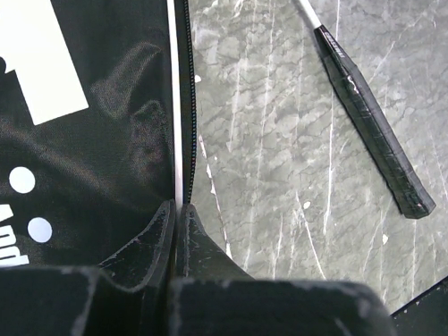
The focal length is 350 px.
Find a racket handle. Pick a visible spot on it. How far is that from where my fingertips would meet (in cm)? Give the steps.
Where the fingertips would meet: pixel (181, 211), depth ≈ 14.9 cm
Racket handle: pixel (416, 203), depth ≈ 33.4 cm
Forward = object depth − fingertip depth = 33.4 − 14.9 = 18.5 cm
Right of the fingertips ≈ 21.9 cm
Down from the fingertips ≈ 1.5 cm
Total distance = √(forward² + right² + down²) = √(18.5² + 21.9² + 1.5²) = 28.7 cm
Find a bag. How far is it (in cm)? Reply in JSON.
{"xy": [52, 81], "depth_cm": 16.9}
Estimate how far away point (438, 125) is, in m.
0.395
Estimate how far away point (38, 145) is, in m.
0.168
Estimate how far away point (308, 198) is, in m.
0.303
